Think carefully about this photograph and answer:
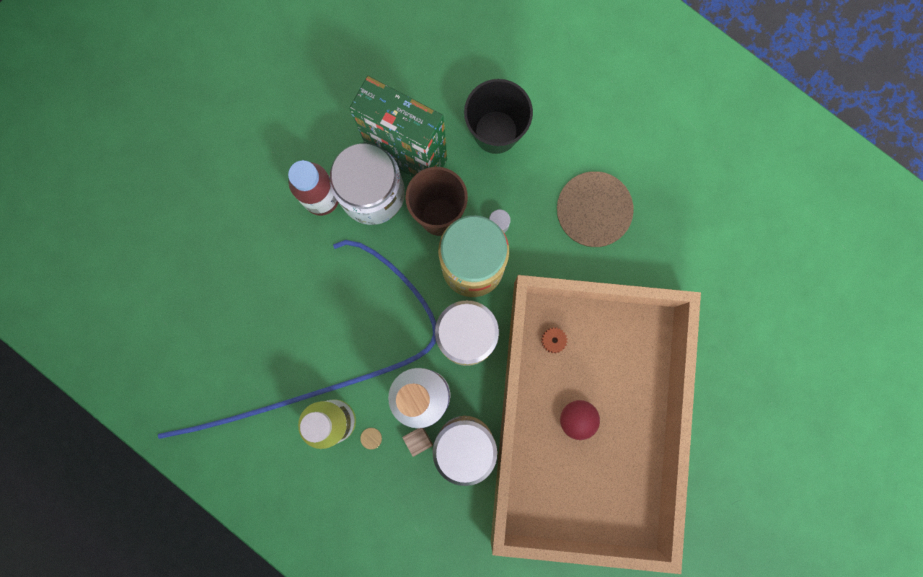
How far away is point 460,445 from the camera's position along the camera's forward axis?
897 millimetres

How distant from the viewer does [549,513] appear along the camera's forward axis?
1006 millimetres

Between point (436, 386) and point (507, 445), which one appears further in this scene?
point (507, 445)

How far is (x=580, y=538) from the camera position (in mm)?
1003

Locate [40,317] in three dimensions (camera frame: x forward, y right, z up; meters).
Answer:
(1.035, -0.496, -0.034)

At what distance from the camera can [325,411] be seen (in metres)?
0.911

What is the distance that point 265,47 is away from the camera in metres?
1.067

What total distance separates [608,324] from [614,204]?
142 millimetres

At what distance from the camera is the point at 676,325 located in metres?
1.012

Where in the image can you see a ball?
(580,420)

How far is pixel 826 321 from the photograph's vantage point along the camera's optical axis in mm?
1030

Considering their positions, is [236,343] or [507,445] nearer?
[507,445]

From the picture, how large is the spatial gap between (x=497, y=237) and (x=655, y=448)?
326 millimetres

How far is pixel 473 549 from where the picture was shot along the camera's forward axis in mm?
1005

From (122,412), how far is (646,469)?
2.000 ft

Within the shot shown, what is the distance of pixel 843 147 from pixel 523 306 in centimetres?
44.1

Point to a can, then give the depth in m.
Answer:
[466,332], 0.908 m

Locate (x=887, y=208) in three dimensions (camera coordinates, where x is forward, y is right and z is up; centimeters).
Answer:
(104.3, 50.5, 9.4)
